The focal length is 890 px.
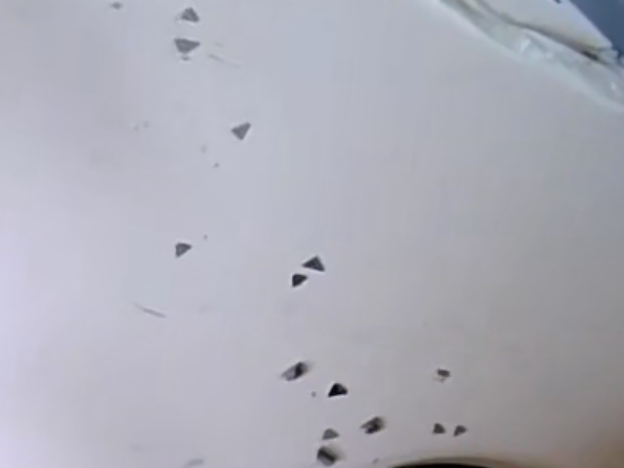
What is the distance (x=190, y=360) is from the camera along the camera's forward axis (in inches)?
16.35

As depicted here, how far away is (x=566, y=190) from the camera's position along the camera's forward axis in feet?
1.44

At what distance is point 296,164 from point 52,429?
16.7 centimetres

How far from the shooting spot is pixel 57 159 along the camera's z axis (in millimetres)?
420

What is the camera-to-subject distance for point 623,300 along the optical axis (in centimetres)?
43.8

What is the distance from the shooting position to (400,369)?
0.42 meters

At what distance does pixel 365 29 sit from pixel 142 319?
176 mm

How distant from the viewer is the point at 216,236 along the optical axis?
0.42 m

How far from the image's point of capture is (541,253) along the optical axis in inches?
17.15

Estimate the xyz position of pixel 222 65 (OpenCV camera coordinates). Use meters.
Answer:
(-0.043, -0.080, 0.437)

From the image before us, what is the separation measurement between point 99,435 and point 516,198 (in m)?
0.23

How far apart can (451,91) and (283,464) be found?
0.20 meters

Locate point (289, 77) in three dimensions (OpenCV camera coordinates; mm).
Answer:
(-10, -75, 438)

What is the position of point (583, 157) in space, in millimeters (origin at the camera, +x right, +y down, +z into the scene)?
(134, -37, 439)

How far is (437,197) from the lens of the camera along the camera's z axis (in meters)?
0.43

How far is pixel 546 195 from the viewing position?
17.20 inches

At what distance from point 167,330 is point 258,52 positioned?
0.14 meters

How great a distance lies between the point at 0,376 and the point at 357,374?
16.3cm
